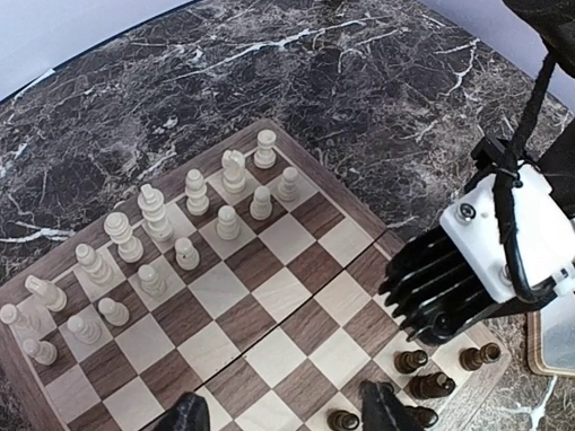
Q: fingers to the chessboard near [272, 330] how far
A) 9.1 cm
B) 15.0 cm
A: B) 15.0 cm
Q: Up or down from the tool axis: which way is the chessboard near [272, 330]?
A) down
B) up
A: A) down
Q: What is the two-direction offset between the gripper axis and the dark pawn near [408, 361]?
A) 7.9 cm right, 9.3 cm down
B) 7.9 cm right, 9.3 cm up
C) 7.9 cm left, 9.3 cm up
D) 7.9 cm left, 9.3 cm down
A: A) 7.9 cm right, 9.3 cm down
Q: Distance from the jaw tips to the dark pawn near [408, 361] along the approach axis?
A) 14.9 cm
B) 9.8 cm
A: B) 9.8 cm
